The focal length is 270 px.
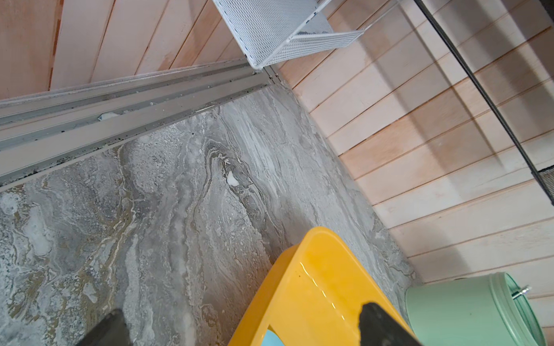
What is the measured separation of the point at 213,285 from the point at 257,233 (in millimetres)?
91

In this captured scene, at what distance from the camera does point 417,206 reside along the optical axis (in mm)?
609

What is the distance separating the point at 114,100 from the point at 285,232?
28.5 centimetres

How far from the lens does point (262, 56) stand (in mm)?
291

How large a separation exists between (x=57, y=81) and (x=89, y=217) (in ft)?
0.558

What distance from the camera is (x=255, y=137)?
440 mm

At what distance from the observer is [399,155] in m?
0.585

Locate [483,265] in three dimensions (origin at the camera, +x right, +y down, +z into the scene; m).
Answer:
(0.411, 0.175, 0.602)

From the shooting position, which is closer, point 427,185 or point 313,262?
point 313,262

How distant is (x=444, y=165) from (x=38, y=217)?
63.0 centimetres

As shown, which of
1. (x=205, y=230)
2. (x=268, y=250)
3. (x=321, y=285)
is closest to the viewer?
(x=205, y=230)

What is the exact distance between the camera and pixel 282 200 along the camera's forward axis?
16.53 inches

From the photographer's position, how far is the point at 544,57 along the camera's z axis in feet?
1.462

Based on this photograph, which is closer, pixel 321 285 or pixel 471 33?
pixel 321 285

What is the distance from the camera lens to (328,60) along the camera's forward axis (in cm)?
57.6

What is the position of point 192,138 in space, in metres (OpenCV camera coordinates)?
(-0.115, -0.043, 0.346)

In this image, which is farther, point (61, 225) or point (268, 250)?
point (268, 250)

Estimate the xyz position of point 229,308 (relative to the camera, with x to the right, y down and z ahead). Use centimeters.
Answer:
(-5.3, 13.6, 28.7)

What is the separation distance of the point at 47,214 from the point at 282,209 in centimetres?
28.8

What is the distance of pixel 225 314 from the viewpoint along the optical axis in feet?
0.919

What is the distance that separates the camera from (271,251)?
361 millimetres

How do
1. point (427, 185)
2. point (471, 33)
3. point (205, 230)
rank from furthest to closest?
point (427, 185)
point (471, 33)
point (205, 230)

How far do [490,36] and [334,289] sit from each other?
0.442 meters
